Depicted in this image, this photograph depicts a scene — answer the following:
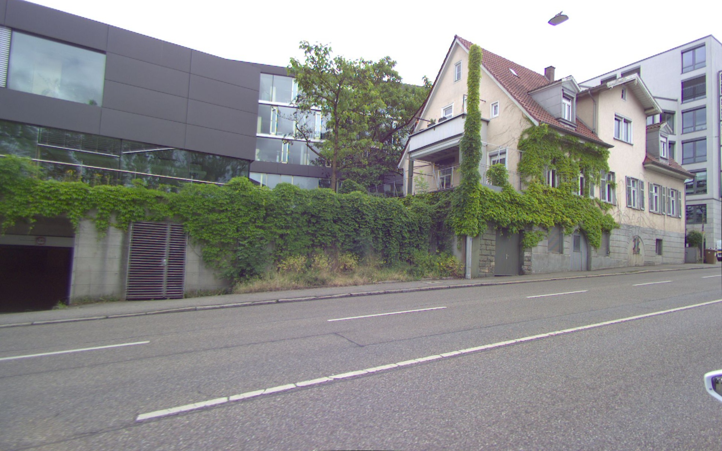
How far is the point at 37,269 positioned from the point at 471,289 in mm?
29781

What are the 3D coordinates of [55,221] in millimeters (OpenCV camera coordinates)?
(-9557, -186, 11496)

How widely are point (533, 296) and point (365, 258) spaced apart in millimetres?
6480

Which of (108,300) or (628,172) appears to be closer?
(108,300)

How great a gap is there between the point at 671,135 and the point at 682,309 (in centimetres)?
4711

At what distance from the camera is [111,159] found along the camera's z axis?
14.6m

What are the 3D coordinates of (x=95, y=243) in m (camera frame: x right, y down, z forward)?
(-7.36, 0.41, 10.16)

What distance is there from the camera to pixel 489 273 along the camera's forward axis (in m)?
16.2

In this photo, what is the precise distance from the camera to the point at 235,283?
11.0 metres

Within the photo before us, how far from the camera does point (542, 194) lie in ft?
59.8

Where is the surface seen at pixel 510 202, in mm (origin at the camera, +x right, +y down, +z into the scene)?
(6712, -1144, 16947)

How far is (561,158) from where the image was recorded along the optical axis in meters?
18.9

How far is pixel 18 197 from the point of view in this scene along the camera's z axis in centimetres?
930

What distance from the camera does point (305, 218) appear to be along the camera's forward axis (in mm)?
13026

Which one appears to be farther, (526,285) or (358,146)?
(358,146)

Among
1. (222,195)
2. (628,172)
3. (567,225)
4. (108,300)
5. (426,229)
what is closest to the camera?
(108,300)

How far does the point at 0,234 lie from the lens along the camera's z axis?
39.1 feet

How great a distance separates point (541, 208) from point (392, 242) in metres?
8.17

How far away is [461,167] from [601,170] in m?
11.6

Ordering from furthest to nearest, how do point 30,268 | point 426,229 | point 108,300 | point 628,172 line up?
point 30,268 > point 628,172 > point 426,229 > point 108,300

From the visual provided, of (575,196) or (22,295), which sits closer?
(22,295)

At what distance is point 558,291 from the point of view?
34.6ft

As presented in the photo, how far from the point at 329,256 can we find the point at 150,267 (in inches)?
225
